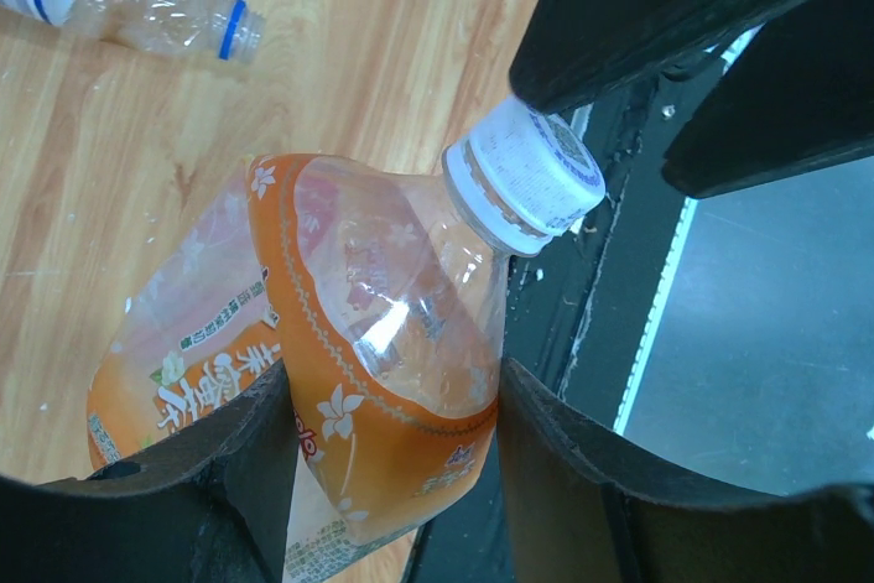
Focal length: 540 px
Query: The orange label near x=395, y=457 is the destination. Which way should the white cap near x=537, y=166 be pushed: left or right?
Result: Left.
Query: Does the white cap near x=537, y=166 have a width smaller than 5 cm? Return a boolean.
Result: True
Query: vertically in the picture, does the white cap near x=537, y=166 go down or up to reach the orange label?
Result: Down.
